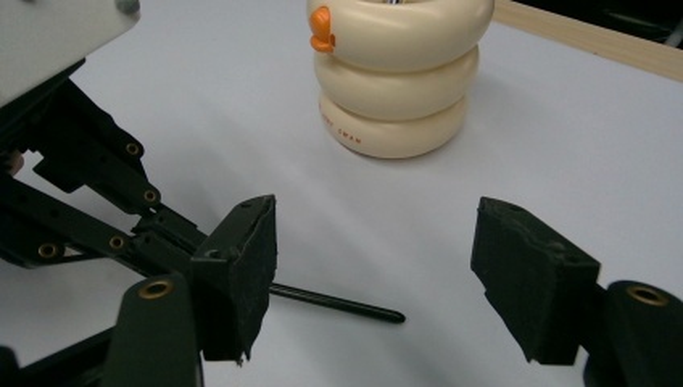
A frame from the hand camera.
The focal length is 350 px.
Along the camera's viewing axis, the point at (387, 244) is 7.8 inches out.
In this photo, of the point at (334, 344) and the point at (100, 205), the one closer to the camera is the point at (334, 344).
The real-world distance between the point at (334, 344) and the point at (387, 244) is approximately 2.4 inches.
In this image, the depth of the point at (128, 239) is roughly 5.8 inches.
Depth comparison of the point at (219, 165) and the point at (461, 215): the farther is the point at (219, 165).
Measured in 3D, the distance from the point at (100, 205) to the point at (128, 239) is 4.4 inches.
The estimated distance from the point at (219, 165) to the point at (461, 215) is 6.5 inches.
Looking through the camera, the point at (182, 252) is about 6.4 inches away.
